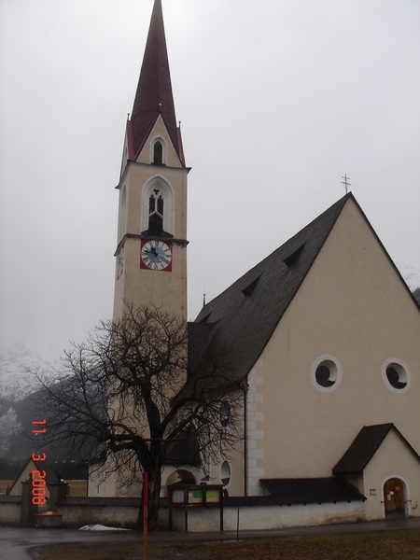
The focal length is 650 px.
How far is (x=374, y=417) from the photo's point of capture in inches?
1037

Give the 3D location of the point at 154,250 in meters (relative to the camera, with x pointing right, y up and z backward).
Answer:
(-3.17, 1.68, -37.03)

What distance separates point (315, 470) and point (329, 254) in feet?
29.1

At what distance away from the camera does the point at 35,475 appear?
30.3m

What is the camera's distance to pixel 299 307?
26.6 m

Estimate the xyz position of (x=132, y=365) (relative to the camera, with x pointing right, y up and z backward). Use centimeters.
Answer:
(-274, -300, -2278)

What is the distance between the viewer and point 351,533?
736 inches

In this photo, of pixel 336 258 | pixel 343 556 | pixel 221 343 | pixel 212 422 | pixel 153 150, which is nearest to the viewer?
pixel 343 556

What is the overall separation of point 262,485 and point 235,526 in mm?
3042

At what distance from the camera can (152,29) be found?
44.5 meters

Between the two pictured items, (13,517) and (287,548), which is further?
(13,517)

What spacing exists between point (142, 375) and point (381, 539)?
12.2 metres

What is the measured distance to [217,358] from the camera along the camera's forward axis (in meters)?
25.5

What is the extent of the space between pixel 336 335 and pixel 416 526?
28.3ft

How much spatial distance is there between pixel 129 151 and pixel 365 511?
82.0 ft

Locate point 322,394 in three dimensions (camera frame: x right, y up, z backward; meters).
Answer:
(4.51, -4.58, -25.98)

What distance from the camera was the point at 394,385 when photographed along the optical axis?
27.2 metres

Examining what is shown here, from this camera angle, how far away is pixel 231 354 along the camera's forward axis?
2970 cm

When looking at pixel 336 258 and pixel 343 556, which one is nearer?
pixel 343 556

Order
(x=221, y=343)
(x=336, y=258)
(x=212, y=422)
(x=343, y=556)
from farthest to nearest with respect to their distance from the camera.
(x=221, y=343) > (x=336, y=258) > (x=212, y=422) > (x=343, y=556)

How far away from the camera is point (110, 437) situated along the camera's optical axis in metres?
21.5

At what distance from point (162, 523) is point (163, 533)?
1.90 m

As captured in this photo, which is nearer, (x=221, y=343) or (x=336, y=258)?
(x=336, y=258)
